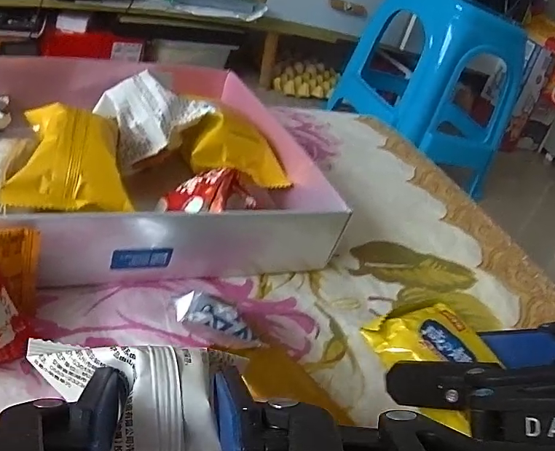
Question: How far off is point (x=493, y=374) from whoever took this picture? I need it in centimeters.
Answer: 17.4 centimeters

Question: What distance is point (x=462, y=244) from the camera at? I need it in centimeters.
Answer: 44.2 centimeters

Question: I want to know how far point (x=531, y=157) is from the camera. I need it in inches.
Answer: 77.5 inches

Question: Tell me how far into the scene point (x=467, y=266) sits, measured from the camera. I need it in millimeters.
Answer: 418 millimeters

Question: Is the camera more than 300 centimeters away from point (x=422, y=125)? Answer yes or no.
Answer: No

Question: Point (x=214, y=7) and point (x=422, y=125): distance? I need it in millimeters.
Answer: 533 millimeters

